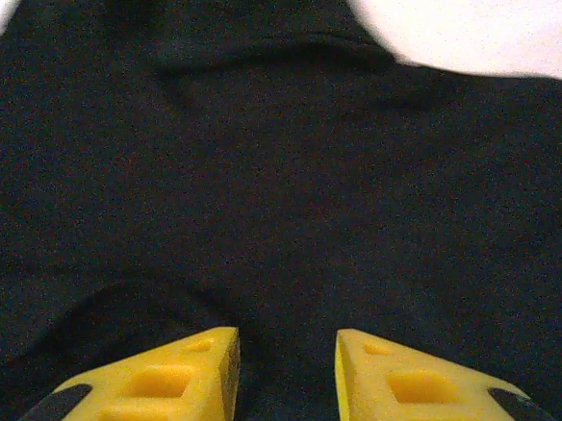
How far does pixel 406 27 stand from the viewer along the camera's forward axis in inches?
6.44

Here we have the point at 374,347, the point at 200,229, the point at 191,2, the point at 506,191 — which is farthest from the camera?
the point at 191,2

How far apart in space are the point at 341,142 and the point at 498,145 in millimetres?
60

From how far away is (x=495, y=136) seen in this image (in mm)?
143

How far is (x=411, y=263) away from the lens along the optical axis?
0.469 ft

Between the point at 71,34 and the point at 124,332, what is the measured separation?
0.169 m

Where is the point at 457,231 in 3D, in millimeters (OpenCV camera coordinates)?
(67, 8, 143)

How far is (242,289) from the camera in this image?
6.33 inches

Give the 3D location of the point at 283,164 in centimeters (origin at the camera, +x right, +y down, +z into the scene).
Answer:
(0.1, -2.0, 16.3)

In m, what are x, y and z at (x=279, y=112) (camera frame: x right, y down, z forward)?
(-0.001, -0.043, 0.168)

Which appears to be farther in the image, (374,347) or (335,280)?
(335,280)

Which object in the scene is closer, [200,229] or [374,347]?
[374,347]

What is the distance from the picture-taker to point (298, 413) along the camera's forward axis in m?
0.146

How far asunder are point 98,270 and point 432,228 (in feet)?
0.501

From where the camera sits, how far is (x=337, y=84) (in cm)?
16.4

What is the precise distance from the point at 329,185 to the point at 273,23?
8.5 cm

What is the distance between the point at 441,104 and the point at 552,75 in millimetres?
42

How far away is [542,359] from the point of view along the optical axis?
0.129 metres

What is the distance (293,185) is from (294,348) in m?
0.067

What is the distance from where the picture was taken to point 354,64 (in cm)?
16.5

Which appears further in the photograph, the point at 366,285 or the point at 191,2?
the point at 191,2

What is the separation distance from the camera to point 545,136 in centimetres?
13.9

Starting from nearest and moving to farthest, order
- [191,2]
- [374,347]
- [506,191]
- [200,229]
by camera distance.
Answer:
[374,347], [506,191], [200,229], [191,2]
